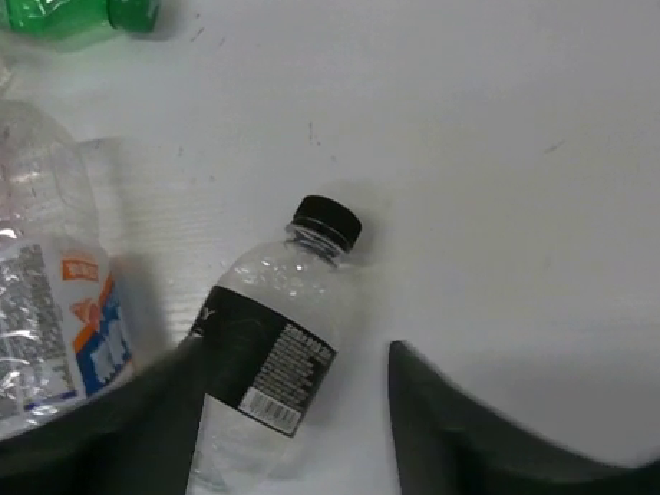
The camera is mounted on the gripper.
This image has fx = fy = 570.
i need the depth for point (584, 159)
No need to be exact. Spell it out. -> Twenty-nine centimetres.
Need to know how much deeper point (38, 270) is than point (491, 461). No need to be exact. Spell it out. -> Sixteen centimetres.
From the camera, how far is point (566, 392)? No need to be exact. Spell it out. -> Twenty-seven centimetres.
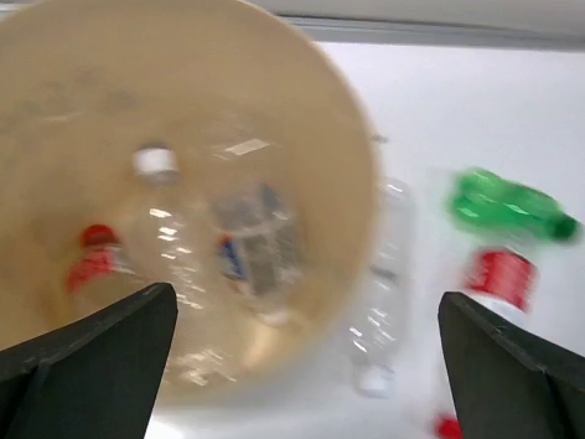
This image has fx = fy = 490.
i need the depth for point (464, 235)
No need to be exact. Spell it out. -> Fifty-three centimetres.
From the camera, how far is point (470, 81)? No need to be exact. Spell it out. -> Sixty-two centimetres.
